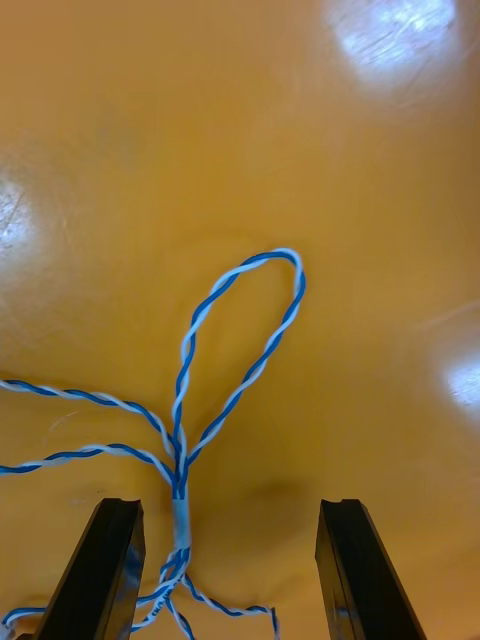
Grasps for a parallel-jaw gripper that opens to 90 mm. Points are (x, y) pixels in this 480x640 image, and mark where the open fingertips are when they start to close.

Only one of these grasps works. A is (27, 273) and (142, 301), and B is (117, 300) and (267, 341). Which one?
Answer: B

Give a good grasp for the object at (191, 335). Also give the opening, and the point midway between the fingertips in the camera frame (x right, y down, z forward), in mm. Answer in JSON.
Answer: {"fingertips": [[105, 321], [271, 349]], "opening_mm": 41, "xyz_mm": [-10, 4, 96]}

